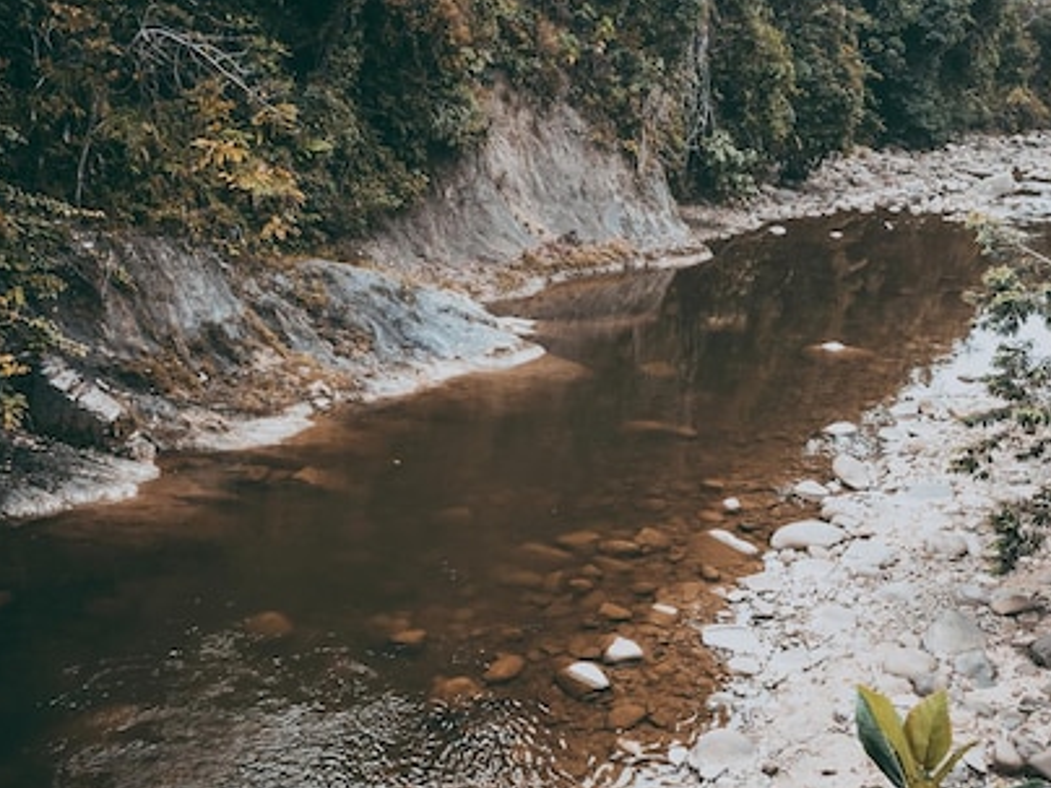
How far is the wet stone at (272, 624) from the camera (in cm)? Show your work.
Edge pixels: (246, 624), (292, 624)
True span ≈ 35.2 cm
Span in pixels = 292 − 246 = 46 px
Focal length ≈ 960 px
Depth = focal length × true span / span in pixels = 960 × 35.2 / 46 = 734.6 cm
